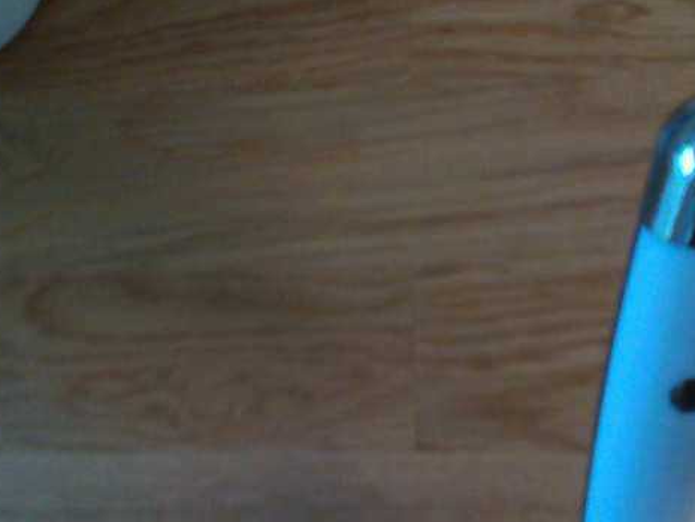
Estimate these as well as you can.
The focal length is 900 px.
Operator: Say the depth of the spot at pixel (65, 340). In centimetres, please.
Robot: 23.7 centimetres
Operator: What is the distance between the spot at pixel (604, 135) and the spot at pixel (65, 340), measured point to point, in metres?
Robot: 0.145 metres
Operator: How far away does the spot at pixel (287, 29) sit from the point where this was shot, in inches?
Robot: 9.0 inches
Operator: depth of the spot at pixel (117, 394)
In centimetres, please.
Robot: 23.7 centimetres
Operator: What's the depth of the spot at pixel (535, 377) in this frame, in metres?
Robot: 0.221 metres
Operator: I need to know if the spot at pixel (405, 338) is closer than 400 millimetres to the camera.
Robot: yes
